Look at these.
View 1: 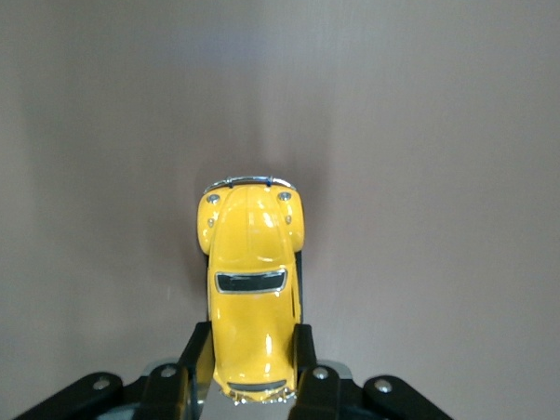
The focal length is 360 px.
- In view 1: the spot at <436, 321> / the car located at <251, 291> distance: 4.2 inches
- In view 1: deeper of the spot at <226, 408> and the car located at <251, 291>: the spot at <226, 408>
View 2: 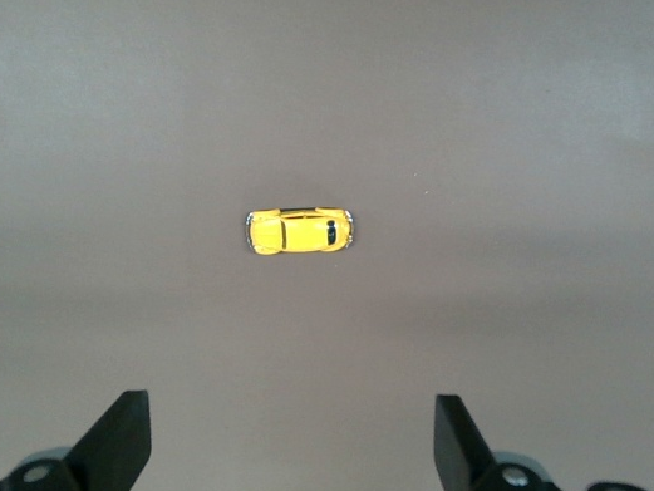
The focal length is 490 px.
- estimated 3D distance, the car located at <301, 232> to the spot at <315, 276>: 2.7 inches
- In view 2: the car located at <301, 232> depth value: 19.6 inches
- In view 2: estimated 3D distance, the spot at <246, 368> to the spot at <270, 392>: 1.6 inches
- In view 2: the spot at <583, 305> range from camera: 22.0 inches
